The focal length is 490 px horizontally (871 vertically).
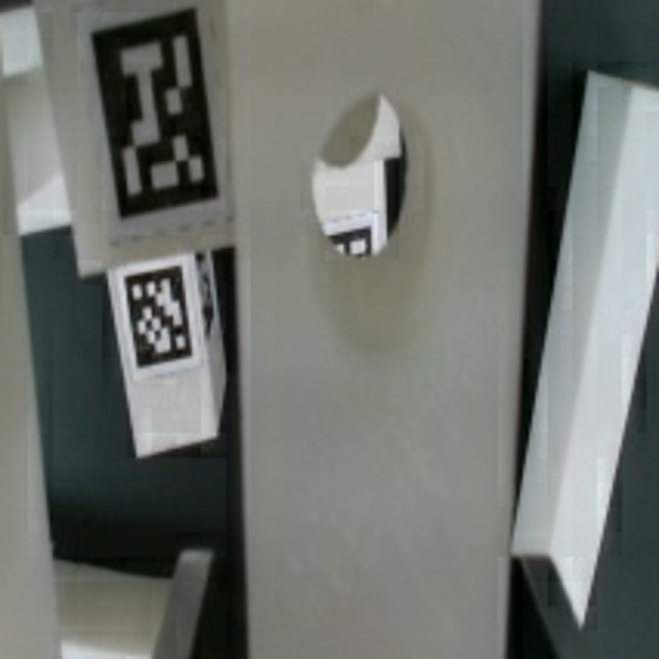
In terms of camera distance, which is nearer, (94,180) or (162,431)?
(94,180)

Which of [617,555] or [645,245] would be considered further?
[617,555]

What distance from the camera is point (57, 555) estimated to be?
234mm

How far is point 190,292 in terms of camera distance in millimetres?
180

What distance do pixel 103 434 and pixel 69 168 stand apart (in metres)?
0.139

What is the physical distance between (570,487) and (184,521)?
16.8 cm

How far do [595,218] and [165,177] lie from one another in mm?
152

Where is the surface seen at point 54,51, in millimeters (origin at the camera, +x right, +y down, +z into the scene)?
(-53, -30, 95)

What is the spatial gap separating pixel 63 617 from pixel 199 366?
0.325 feet

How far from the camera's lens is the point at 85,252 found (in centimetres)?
10.2

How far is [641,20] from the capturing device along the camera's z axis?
0.610ft

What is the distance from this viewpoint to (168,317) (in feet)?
0.594

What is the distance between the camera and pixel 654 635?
243 millimetres

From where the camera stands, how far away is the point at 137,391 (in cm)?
18.6

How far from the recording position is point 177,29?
9.3cm

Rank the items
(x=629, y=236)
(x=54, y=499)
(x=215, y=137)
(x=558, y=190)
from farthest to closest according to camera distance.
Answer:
(x=54, y=499)
(x=558, y=190)
(x=629, y=236)
(x=215, y=137)

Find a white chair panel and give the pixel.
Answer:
(366, 422)

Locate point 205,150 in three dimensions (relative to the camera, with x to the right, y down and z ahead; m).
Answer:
(-0.025, -0.020, 0.098)
